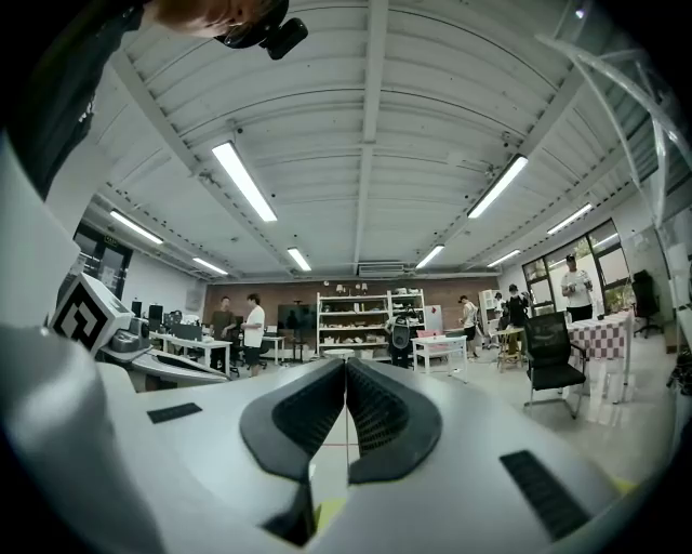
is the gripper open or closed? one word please closed
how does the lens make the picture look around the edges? it's a fisheye-style view, with curved lines and dark corners.
hey which is further back, the spot at (215, 360) or the spot at (208, 255) spot at (208, 255)
Camera-to-spot at (481, 355) range in m? Number only. 3.18
How far does the camera sit from the desk at (207, 348) in m? Number only. 1.79
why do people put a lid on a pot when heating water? the lid keeps heat and steam in, so the water boils faster.
Need depth of the spot at (418, 190) from the camera. [m] Number only. 2.05
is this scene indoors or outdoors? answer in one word indoors
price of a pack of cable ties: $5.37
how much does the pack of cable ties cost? it costs $5.37
